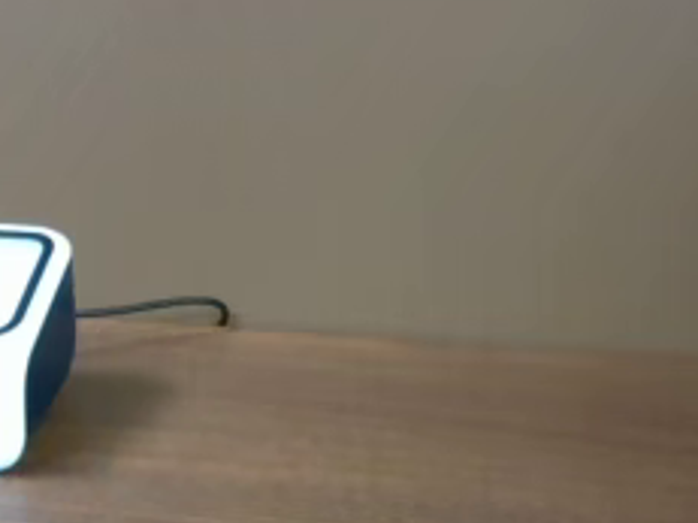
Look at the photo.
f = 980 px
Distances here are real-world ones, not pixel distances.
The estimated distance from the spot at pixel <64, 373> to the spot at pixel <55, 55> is 195 millimeters.
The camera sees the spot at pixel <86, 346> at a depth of 602 millimeters.
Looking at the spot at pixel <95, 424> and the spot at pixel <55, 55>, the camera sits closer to the spot at pixel <95, 424>.
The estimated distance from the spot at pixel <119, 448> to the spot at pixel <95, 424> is 30 millimeters.
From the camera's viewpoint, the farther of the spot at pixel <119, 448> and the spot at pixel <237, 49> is the spot at pixel <237, 49>.
